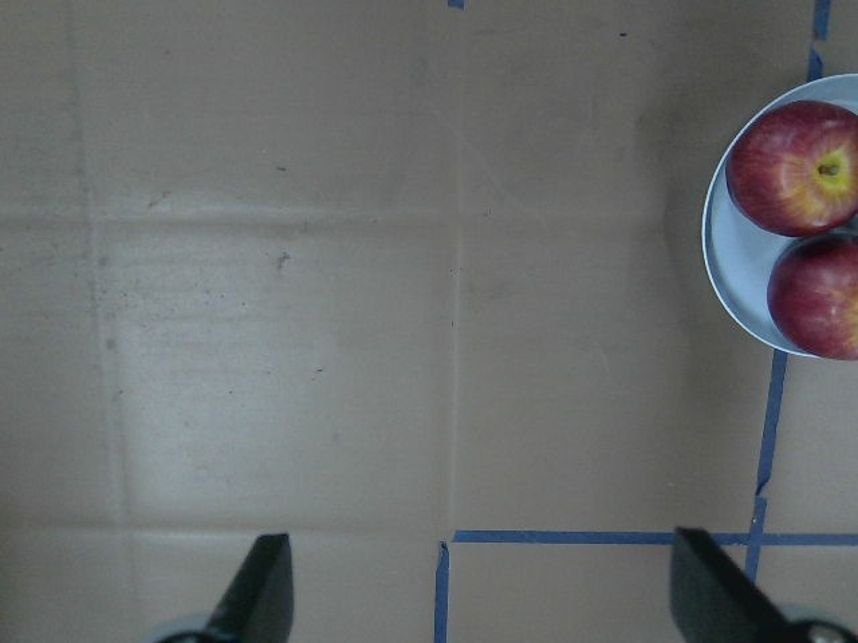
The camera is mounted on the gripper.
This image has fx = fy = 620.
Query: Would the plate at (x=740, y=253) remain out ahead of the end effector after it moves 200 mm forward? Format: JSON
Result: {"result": true}
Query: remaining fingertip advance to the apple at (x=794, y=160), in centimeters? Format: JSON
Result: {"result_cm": 19.9}
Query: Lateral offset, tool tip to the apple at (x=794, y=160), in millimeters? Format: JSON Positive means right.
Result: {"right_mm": 191}
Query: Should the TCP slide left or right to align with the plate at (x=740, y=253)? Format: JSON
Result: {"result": "right"}
